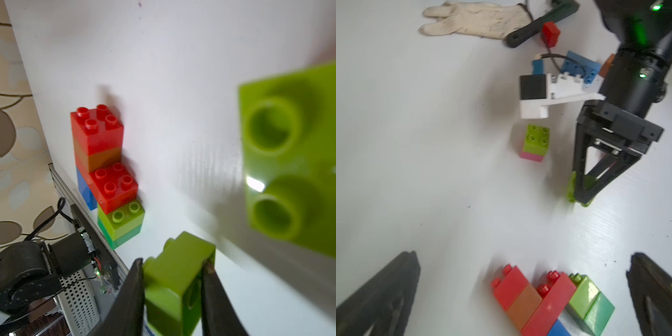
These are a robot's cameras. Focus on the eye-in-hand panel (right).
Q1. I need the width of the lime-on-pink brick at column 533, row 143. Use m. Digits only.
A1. 0.033

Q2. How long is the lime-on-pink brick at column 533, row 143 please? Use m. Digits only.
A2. 0.048

